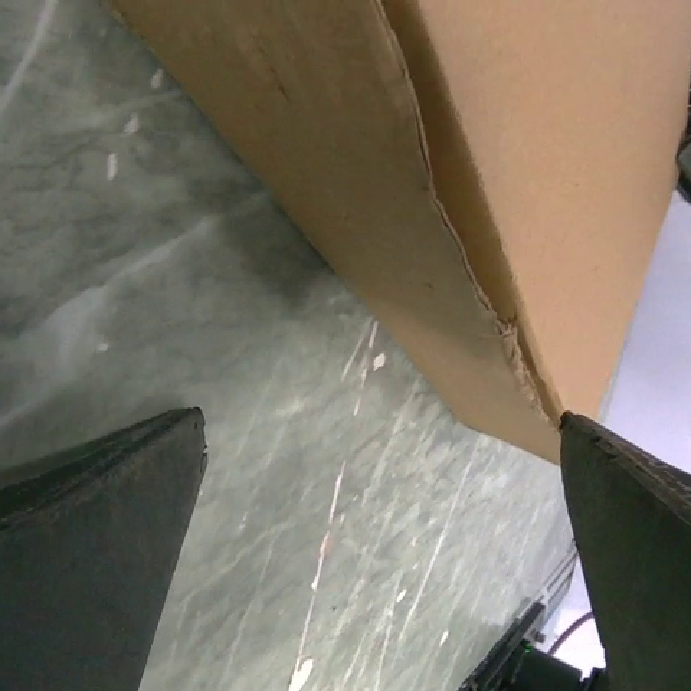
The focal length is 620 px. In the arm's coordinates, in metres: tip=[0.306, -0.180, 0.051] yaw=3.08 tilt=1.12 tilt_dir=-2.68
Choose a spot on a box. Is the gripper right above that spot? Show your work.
Box: at (452, 128)
Where the gripper would land: (249, 383)
Offset right in the picture ≈ -0.013 m (measured parallel to the ground, though from here the point appears right of the landing spot)
Offset up in the picture ≈ 0.068 m
Picture right, in the arm's axes = (cos(yaw), sin(yaw)) = (cos(3.08), sin(3.08)) = (-0.998, 0.062)
Picture up, in the arm's axes = (-sin(yaw), cos(yaw)) = (-0.062, -0.998)
Move = offset right × picture right + offset up × picture up = -0.013 × (-0.998, 0.062) + 0.068 × (-0.062, -0.998) = (0.009, -0.069) m
Goal = tip + move = (0.306, -0.180) + (0.009, -0.069) = (0.315, -0.249) m
Distance to move = √(0.009² + (-0.069)²) = 0.070 m
Lined up (within 0.02 m)? 0.070 ≥ 0.02, so no
